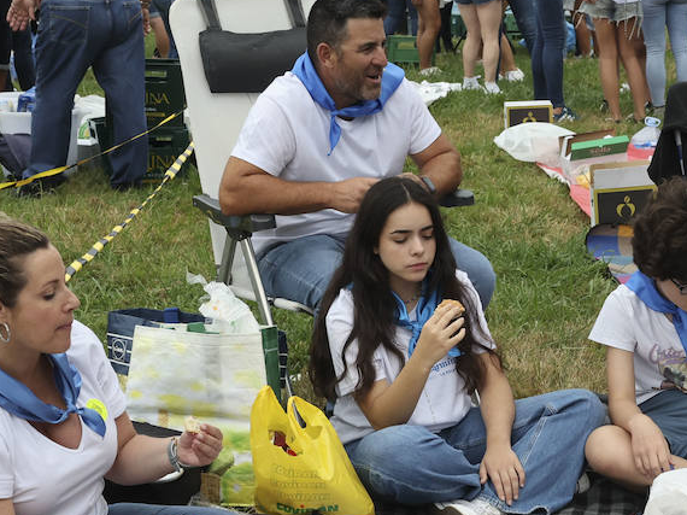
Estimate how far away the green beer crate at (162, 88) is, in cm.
905.5
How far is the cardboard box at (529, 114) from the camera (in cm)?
1000.8
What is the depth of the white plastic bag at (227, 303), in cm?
480.9
